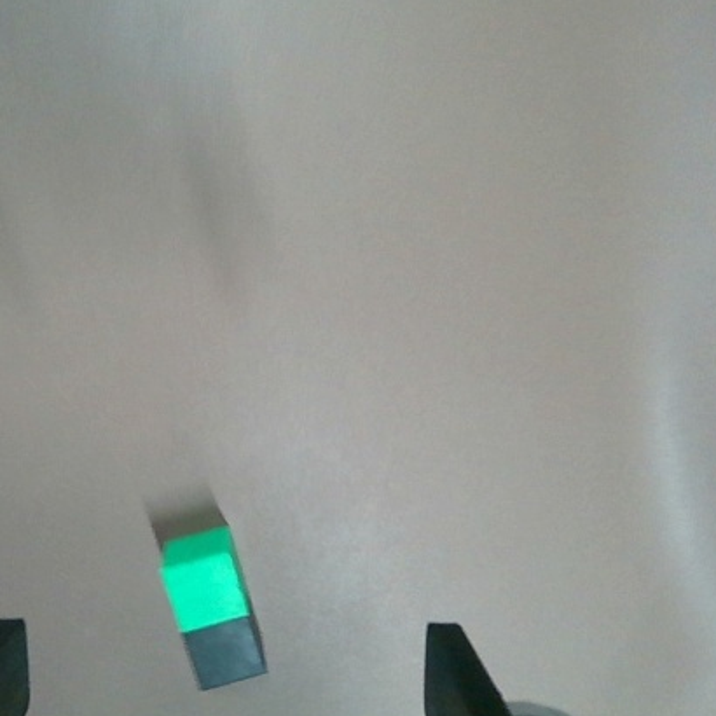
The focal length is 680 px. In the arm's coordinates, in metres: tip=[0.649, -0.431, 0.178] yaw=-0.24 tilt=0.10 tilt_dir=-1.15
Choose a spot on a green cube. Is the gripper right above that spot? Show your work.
Green cube: pixel (201, 571)
Where the gripper would land: (229, 483)
Error right in the image ≈ -0.013 m
Error up in the image ≈ -0.032 m
Image right, in the arm's axes = (cos(yaw), sin(yaw)) = (cos(-0.24), sin(-0.24)) = (0.971, -0.238)
Image up, in the arm's axes = (-sin(yaw), cos(yaw)) = (0.238, 0.971)
Move = error right × image right + error up × image up = -0.013 × (0.971, -0.238) + (-0.032) × (0.238, 0.971) = (-0.020, -0.028) m
Target = tip + move = (0.649, -0.431) + (-0.020, -0.028) = (0.629, -0.459) m
Distance to move = √((-0.020)² + (-0.028)²) = 0.034 m
Lined up (within 0.02 m)? 0.034 ≥ 0.02, so no
